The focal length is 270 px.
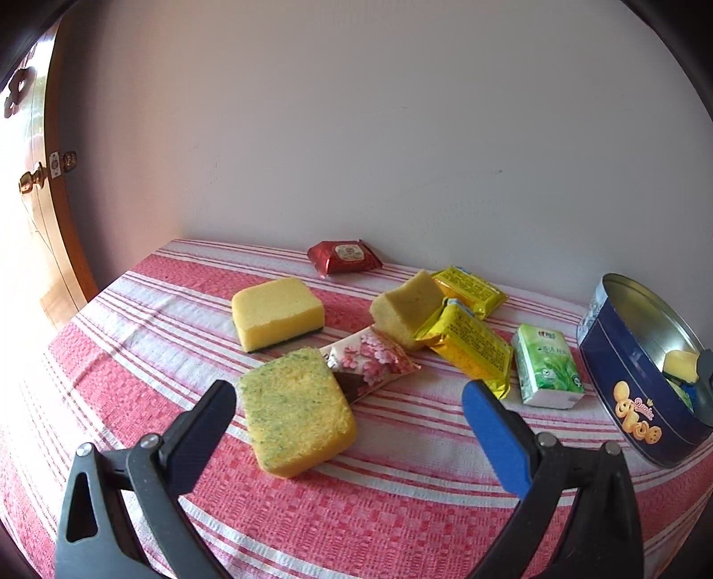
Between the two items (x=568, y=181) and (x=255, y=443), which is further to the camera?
(x=568, y=181)

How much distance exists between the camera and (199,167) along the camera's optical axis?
332 mm

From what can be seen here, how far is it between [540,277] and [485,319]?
13.7cm

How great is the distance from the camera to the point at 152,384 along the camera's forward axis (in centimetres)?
16.8

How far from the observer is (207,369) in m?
0.188

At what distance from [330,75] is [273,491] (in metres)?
0.382

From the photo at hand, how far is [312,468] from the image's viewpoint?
0.443 ft

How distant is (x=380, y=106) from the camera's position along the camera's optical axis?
24.4cm

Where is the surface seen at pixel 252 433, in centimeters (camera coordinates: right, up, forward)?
(-5.1, -7.0, 12.8)

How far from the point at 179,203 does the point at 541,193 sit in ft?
1.742

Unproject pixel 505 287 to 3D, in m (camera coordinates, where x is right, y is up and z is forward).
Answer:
(0.199, 0.018, 0.307)

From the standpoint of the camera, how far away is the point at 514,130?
0.707ft

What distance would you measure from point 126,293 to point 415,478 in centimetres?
36.7

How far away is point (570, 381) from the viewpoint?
0.151 metres

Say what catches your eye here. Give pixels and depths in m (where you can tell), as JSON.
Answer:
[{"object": "plain pale wall", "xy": [357, 134], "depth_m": 0.269}, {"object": "wooden door", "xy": [63, 250]}, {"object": "counter", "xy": [401, 512], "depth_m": 0.114}]

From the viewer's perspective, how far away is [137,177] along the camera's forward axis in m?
0.363

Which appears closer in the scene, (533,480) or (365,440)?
(533,480)

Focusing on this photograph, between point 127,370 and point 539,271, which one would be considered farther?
point 539,271
